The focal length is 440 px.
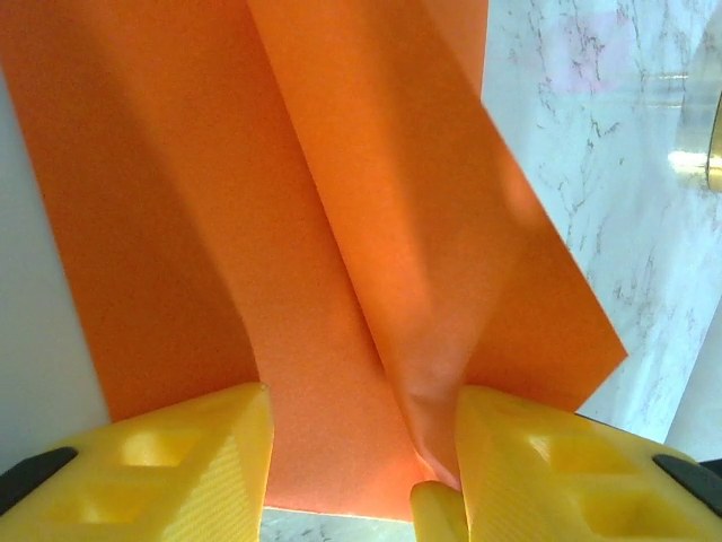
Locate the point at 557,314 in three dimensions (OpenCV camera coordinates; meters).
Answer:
(0.041, 0.009, 0.091)

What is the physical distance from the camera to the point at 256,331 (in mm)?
87

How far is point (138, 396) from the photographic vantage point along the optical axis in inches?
2.92

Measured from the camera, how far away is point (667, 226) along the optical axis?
11.13 inches

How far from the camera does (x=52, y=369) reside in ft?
0.21

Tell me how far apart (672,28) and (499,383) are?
199 mm

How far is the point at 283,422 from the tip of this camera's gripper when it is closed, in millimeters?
19

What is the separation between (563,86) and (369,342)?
0.11 metres

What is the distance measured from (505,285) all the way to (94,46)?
0.261 feet

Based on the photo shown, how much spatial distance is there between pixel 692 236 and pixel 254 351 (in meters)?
0.39

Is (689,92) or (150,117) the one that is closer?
(150,117)

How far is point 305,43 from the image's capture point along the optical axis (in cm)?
7.4

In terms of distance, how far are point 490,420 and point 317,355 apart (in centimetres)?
4.1

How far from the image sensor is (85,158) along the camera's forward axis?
0.06 metres

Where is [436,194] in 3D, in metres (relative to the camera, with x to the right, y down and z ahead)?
(0.015, -0.014, 0.086)

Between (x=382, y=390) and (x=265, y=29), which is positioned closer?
(x=265, y=29)

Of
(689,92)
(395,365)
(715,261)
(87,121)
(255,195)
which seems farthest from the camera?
(715,261)

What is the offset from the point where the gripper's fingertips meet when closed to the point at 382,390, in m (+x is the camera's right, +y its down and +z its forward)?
(0.005, 0.002, 0.021)

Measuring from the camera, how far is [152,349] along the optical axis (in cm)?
7.4

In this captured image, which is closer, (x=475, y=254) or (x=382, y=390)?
(x=475, y=254)

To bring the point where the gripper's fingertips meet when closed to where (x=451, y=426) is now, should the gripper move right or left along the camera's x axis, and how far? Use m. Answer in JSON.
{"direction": "right", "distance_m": 0.021}

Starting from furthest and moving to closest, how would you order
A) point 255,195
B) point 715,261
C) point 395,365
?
1. point 715,261
2. point 395,365
3. point 255,195

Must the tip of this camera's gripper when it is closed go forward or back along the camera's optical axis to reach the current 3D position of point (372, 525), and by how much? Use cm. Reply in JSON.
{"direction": "forward", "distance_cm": 4.1}

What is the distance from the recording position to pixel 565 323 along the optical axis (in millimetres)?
91

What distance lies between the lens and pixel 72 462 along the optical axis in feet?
0.20

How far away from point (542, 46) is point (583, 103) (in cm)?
3.9

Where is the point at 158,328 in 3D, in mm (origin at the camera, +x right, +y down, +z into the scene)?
(-34, 10, 74)
